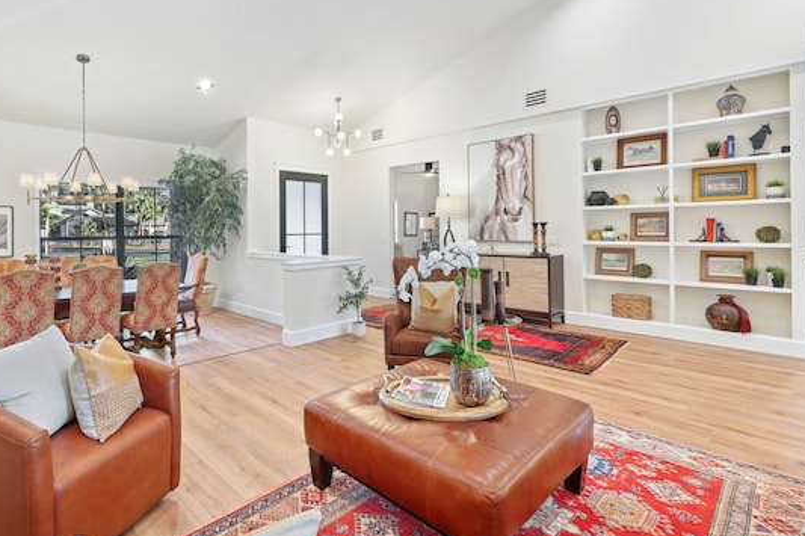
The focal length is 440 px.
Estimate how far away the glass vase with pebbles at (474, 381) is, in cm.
199.7
